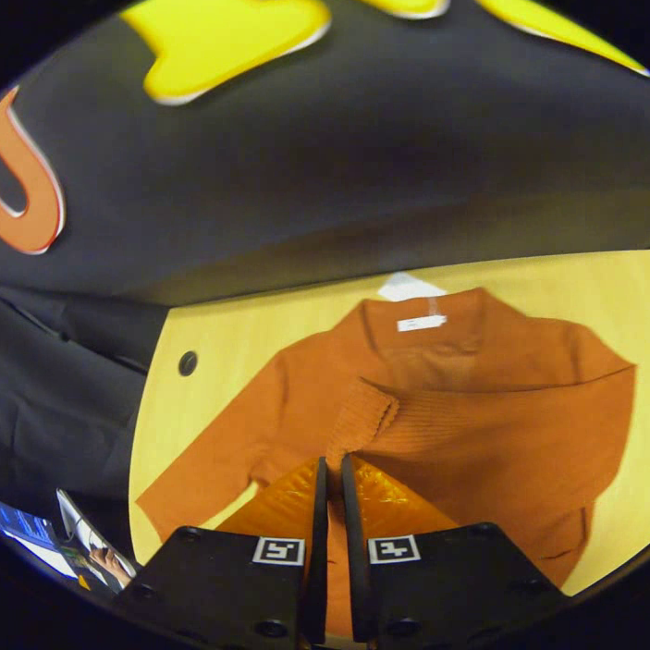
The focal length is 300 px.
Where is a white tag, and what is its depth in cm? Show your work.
Pixel: (422, 323)
Edge pixels: (398, 326), (446, 319)
Apparent span = √((446 - 398)² + (326 - 319)²) = 49 px
True span ≈ 6.2 cm
Distance = focal length × true span / apparent span = 300 × 6.2 / 49 = 38.0 cm
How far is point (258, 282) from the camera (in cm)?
43.7
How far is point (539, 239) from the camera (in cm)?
28.8
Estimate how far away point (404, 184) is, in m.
0.212
